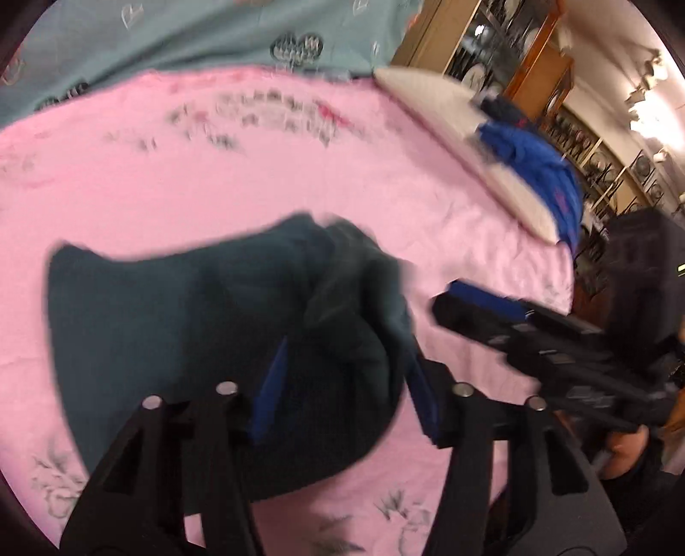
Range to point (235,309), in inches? Its depth is about 5.9 in.
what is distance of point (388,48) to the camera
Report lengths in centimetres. Roughly 59.6 cm.
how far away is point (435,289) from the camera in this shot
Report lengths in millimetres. Estimated at 251 mm.
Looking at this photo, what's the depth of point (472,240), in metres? It's roughly 0.352 m from the lens.
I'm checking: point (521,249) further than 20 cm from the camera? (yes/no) Yes
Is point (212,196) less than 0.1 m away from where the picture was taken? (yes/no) No
